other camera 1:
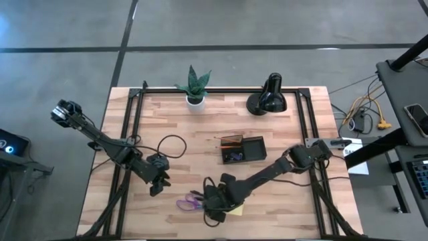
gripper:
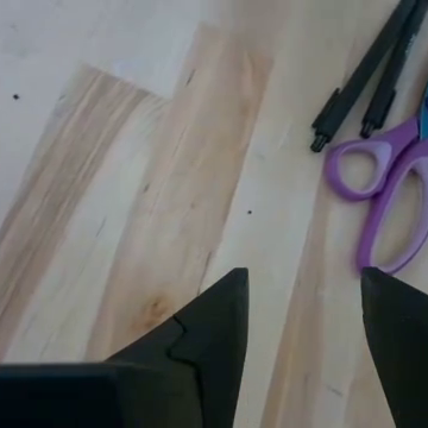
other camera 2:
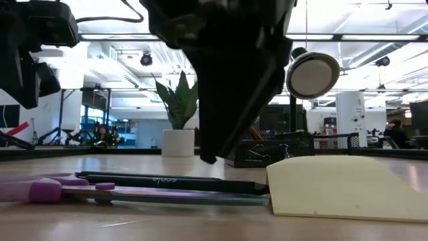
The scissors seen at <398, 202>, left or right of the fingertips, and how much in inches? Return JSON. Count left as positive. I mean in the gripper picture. {"left_in": -2.6}
